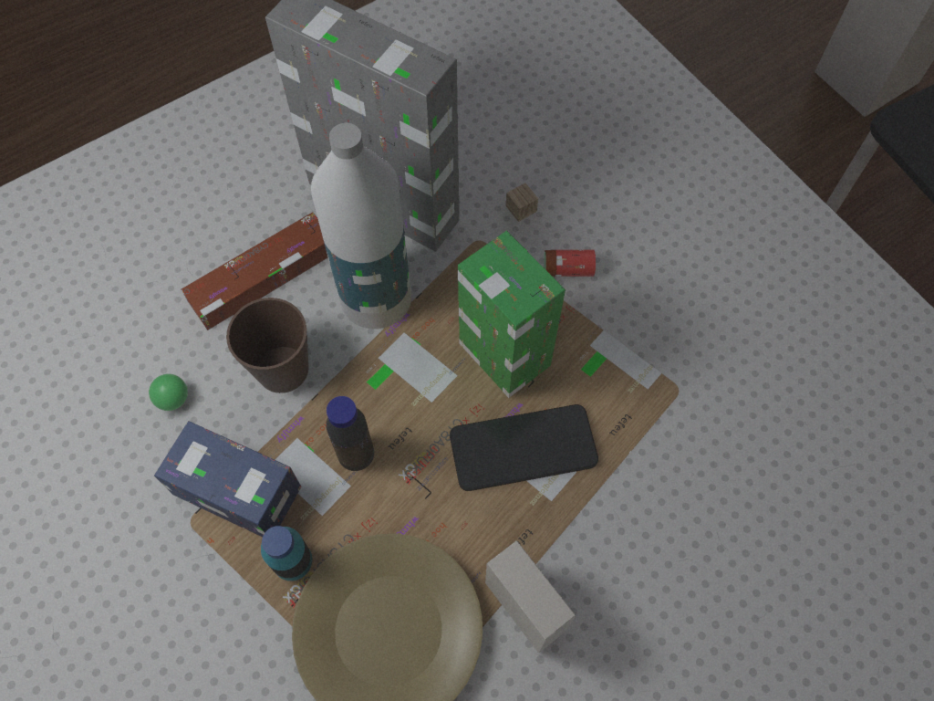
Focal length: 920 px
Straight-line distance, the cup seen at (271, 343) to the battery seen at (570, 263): 37.4 centimetres.
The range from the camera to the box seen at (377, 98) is 95.0 centimetres.
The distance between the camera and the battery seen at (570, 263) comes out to 111.8 centimetres.
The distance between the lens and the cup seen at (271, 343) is 108.8 centimetres.
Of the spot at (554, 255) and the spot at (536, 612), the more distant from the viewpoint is the spot at (554, 255).
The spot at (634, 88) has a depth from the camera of 127.5 centimetres.
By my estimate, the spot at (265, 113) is 125.7 centimetres from the camera.
